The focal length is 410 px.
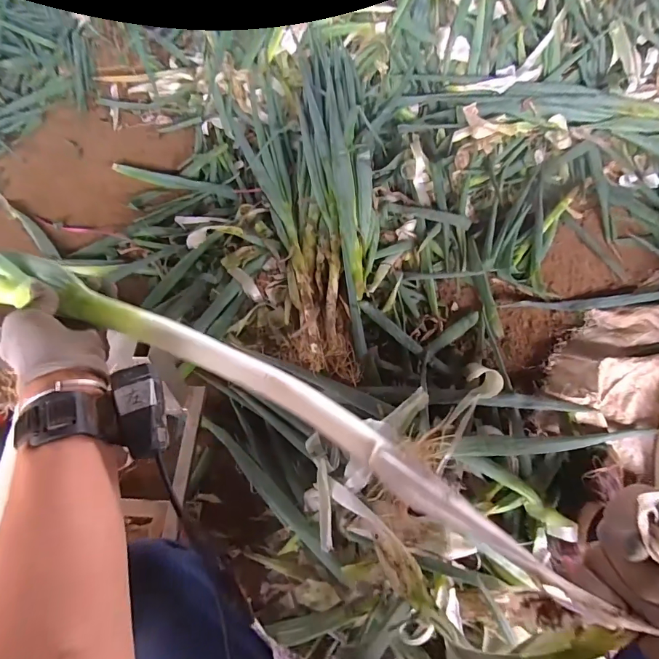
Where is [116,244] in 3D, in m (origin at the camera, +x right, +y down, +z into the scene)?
(-0.552, -0.220, 1.059)

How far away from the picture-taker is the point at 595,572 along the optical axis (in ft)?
0.776

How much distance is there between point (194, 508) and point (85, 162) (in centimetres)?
108.6

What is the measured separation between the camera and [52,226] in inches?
43.03

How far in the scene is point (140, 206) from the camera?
113.2 cm

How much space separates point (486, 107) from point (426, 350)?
0.813m

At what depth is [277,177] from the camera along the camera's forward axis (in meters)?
1.134

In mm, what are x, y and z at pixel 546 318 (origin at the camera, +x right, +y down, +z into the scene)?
(540, -28, 1015)

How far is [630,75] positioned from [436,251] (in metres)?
0.880

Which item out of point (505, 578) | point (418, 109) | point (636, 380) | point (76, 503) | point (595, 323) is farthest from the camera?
point (418, 109)

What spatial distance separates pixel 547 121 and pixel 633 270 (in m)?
0.501

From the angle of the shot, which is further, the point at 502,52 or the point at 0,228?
the point at 502,52

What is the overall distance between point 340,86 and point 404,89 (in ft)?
0.681

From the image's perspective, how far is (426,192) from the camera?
1.169 metres

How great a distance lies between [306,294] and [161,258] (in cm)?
40.4

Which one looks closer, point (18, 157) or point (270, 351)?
point (270, 351)

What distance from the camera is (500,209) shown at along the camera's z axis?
3.640 feet

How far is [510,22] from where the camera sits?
1.195 meters

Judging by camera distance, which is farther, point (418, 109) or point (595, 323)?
point (418, 109)

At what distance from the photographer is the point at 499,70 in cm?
121.7

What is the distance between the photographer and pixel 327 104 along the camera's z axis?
3.755ft

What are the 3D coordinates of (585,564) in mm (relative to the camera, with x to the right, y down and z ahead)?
(154, 141, 245)

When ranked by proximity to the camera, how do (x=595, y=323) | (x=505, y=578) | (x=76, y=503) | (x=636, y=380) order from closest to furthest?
(x=76, y=503), (x=505, y=578), (x=636, y=380), (x=595, y=323)
